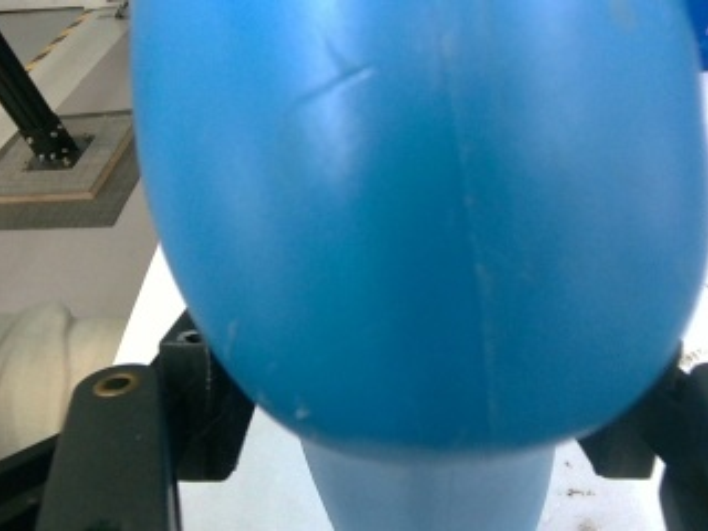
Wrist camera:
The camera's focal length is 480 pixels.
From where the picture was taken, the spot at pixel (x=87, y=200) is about 1.4 m away.
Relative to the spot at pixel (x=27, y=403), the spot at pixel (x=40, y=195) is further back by 1.1 m.
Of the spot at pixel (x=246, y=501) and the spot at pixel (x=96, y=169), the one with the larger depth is the spot at pixel (x=96, y=169).
